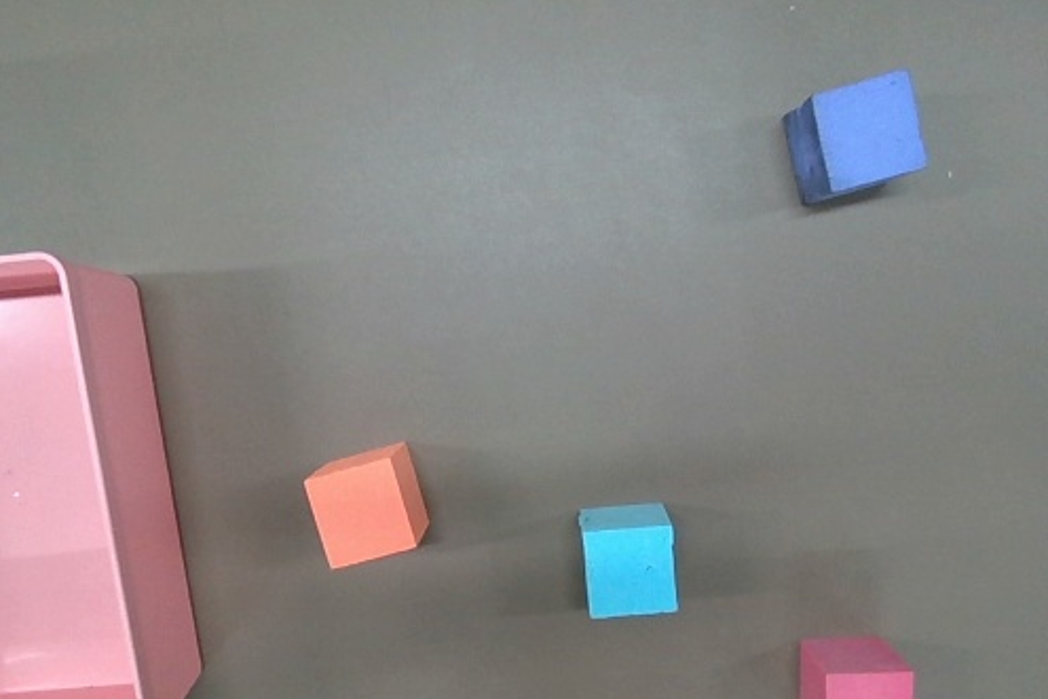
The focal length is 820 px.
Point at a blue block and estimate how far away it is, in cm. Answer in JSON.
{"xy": [852, 138], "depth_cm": 48.4}
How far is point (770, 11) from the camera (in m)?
0.527
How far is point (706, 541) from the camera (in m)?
0.587
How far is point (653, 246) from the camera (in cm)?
55.4
